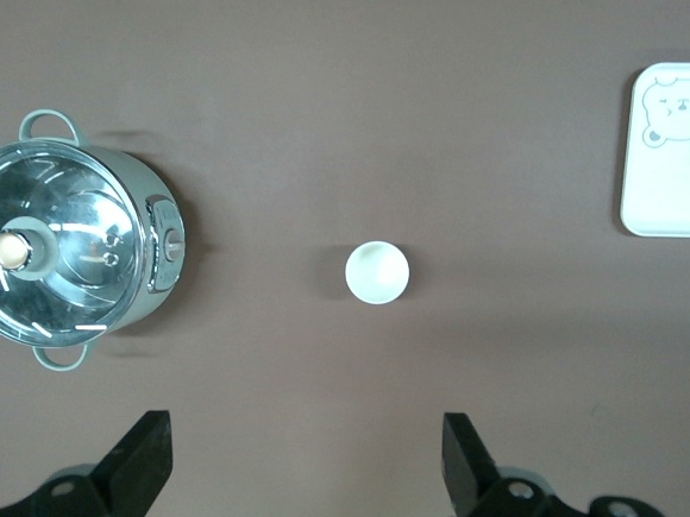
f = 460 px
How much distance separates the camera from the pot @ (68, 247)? around 23.4 in
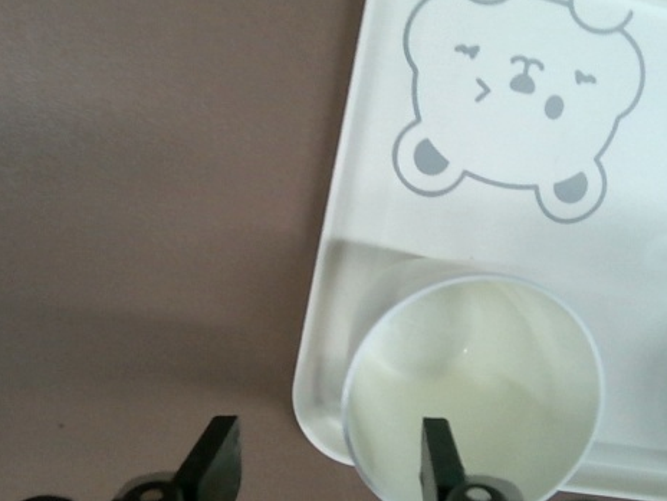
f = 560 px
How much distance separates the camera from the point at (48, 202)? around 8.8 in
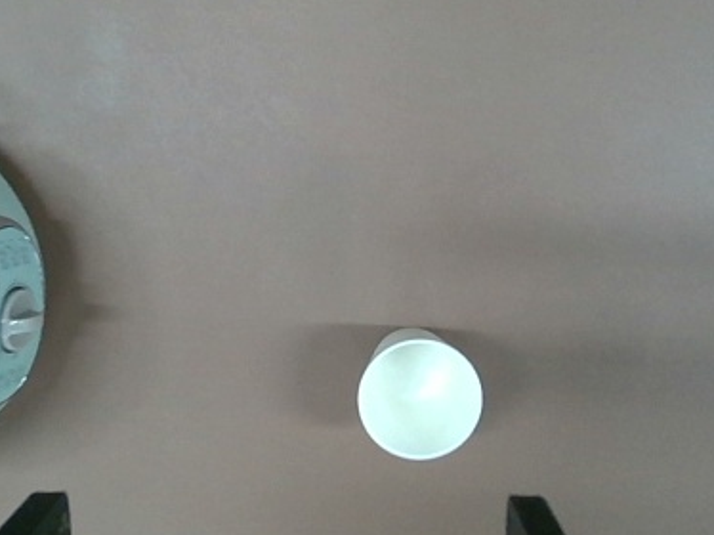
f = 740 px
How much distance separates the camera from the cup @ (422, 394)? around 18.8 in
